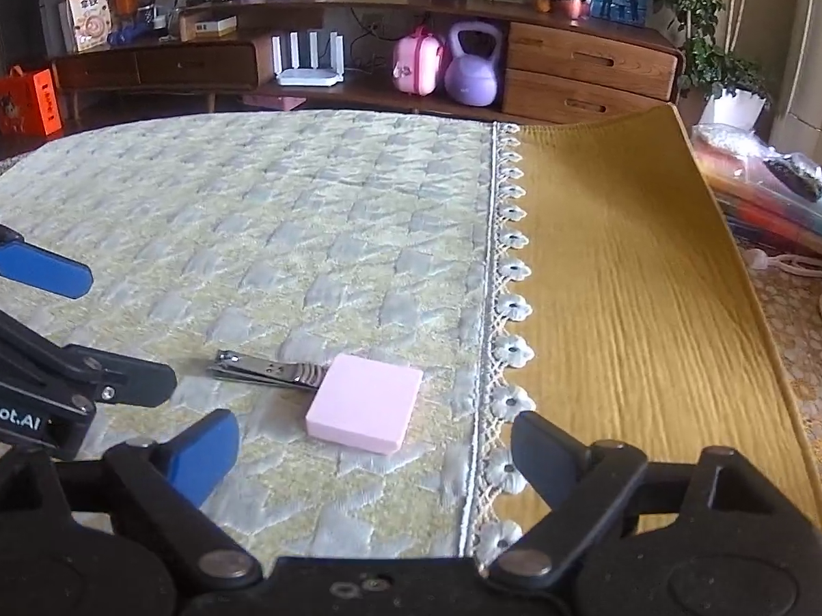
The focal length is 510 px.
From a fixed spot the same distance from both, which of the pink block near (363, 404) or the purple toy near (469, 77) would need more zoom to fill the frame?
a. the pink block
b. the purple toy
a.
With a close-up lens at one fixed working distance, which of the purple toy near (469, 77) or the pink block near (363, 404) would take less scanning to image completely?
a. the purple toy
b. the pink block
b.
If the only one of the purple toy near (469, 77) and the pink block near (363, 404) left unmoved is the one nearest the lens, is the purple toy near (469, 77) left unmoved?
a. no
b. yes
a.
